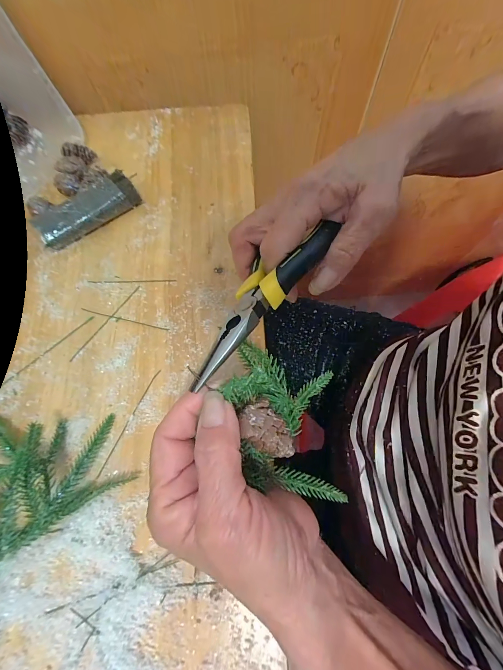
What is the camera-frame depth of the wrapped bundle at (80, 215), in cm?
29.7
